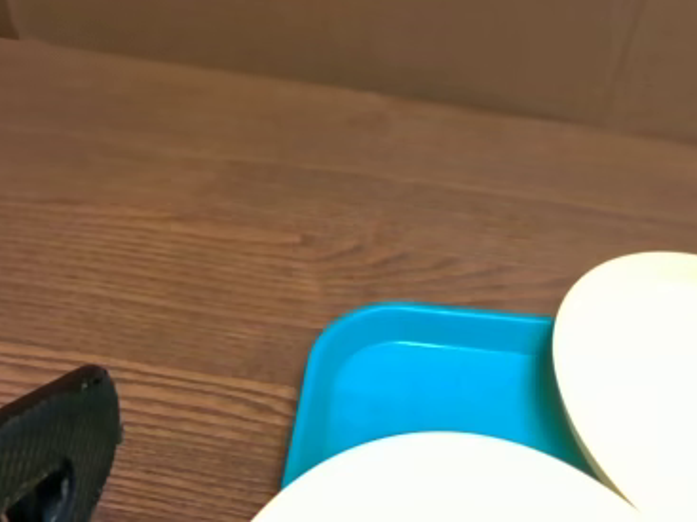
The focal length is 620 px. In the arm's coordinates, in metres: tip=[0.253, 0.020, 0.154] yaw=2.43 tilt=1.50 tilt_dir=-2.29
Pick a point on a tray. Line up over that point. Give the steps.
Tray: at (420, 369)
Where the gripper would land: below the image
Gap right in the image ≈ 0.025 m
Gap up in the image ≈ 0.159 m
Image right, in the arm's axes = (cos(yaw), sin(yaw)) = (cos(2.43), sin(2.43)) = (-0.757, 0.653)
Image up, in the arm's axes = (-sin(yaw), cos(yaw)) = (-0.653, -0.757)
Move = gap right * image right + gap up * image up = 0.025 * (-0.757, 0.653) + 0.159 * (-0.653, -0.757) = (-0.123, -0.104) m
New position = tip + move = (0.253, 0.020) + (-0.123, -0.104) = (0.130, -0.084) m
Distance to move = sqrt((-0.123)^2 + (-0.104)^2) = 0.161 m
Lined up before the move (within 0.02 m)? 0.161 >= 0.02, so no
